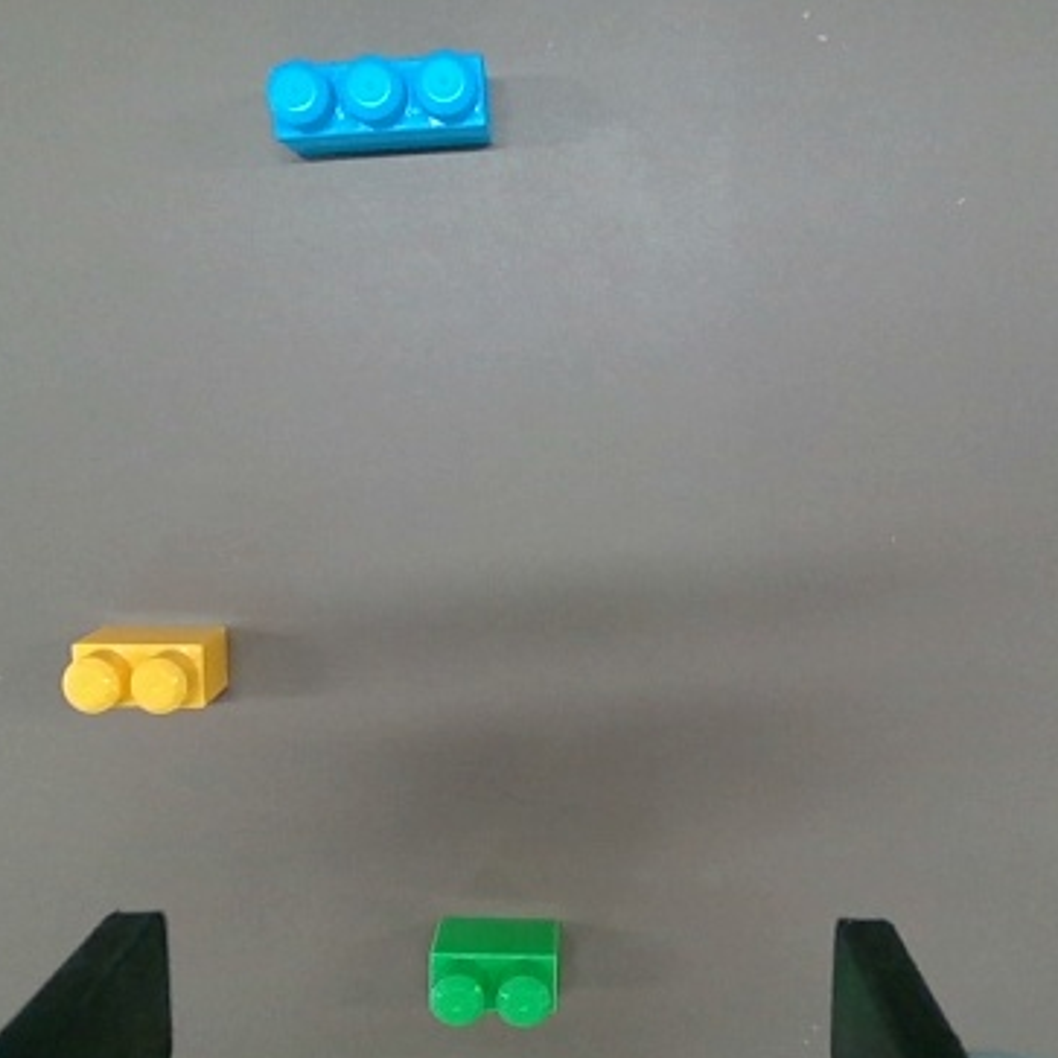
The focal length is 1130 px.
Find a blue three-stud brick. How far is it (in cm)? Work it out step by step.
Pixel: (371, 103)
Endpoints: (272, 110), (488, 97)
Apparent size = √((488 - 272)² + (110 - 97)²) = 216 px
Actual size ≈ 9.4 cm
Distance = focal length · actual size / apparent size = 1130 · 9.4 / 216 = 49.2 cm
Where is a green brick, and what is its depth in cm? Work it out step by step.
Pixel: (494, 963)
Endpoints: (429, 973), (558, 973)
Apparent size = 558 - 429 = 129 px
Actual size ≈ 6.3 cm
Distance = focal length · actual size / apparent size = 1130 · 6.3 / 129 = 55.2 cm
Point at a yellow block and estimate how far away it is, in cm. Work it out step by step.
Pixel: (123, 665)
Endpoints: (68, 670), (225, 670)
Apparent size = 225 - 68 = 157 px
Actual size ≈ 7.1 cm
Distance = focal length · actual size / apparent size = 1130 · 7.1 / 157 = 51.1 cm
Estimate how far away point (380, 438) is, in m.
0.557
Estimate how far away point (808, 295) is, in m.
0.549
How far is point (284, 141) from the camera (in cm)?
50.8
